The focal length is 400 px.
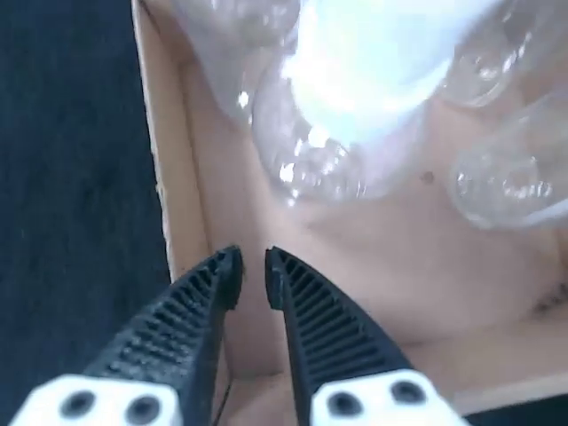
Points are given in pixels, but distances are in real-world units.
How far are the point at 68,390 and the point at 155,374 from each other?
16 mm

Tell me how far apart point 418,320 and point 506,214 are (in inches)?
2.26

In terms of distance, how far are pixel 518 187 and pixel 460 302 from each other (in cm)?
5.4

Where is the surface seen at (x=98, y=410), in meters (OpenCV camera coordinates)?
(-0.032, 0.036, 0.072)

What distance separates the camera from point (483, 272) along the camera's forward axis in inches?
6.69

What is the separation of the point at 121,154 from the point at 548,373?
17.9cm

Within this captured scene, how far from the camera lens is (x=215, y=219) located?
175 mm

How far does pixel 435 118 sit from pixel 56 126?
6.66 inches

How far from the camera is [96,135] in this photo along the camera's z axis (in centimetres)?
18.2

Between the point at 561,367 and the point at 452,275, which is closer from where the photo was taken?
the point at 561,367

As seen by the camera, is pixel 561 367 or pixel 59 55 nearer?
pixel 561 367

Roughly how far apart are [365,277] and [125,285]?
0.104 metres

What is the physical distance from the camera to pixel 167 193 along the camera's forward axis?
0.128m

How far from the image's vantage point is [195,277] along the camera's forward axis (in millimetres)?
114

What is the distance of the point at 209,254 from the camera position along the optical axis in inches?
6.82

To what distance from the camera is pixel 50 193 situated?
0.592 ft

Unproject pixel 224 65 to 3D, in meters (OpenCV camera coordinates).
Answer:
(-0.023, -0.061, 0.172)

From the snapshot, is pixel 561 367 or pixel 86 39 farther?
pixel 86 39

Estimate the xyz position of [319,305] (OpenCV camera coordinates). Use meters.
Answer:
(0.011, 0.025, 0.105)

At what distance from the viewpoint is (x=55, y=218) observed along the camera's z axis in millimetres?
179

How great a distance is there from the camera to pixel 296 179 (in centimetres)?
17.2
